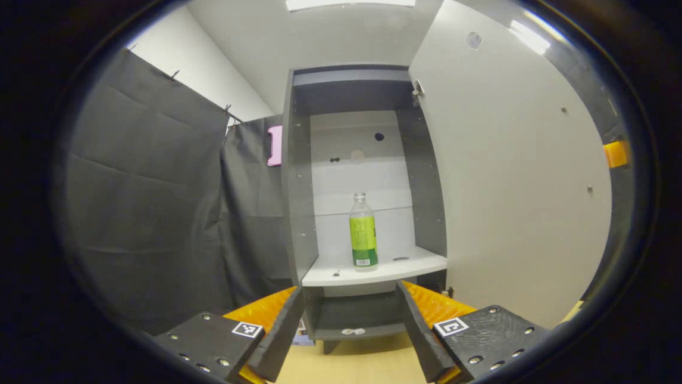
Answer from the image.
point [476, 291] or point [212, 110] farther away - point [212, 110]
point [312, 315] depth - 0.42 m
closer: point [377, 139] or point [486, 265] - point [486, 265]
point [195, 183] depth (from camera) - 0.90 m
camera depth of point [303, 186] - 0.55 m
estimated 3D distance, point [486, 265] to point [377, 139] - 0.64 m
